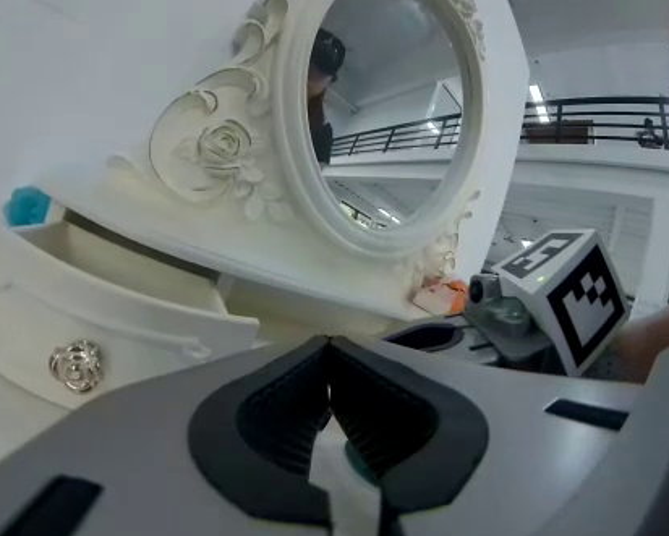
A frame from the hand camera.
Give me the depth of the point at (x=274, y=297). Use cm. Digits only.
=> 36.4
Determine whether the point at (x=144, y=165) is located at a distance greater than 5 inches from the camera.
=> yes
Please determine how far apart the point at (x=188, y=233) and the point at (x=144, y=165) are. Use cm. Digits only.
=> 9.6
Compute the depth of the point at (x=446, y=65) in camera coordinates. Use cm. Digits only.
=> 46.2
